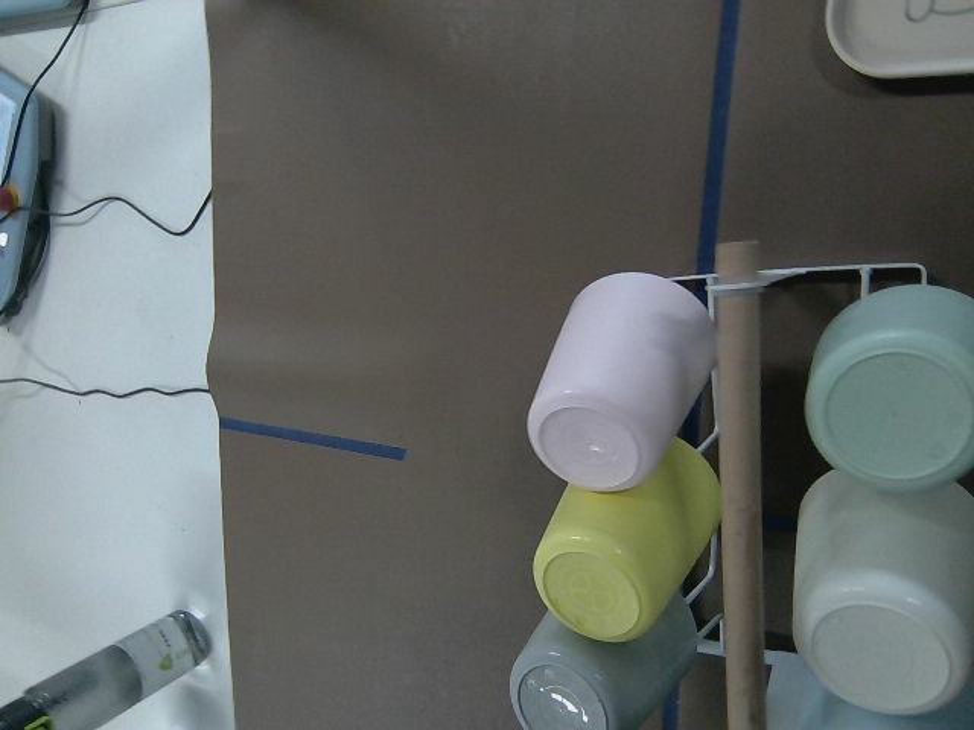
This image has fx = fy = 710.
- the yellow cup_width: 62 millimetres
- the yellow cup size along longest axis: 97 millimetres
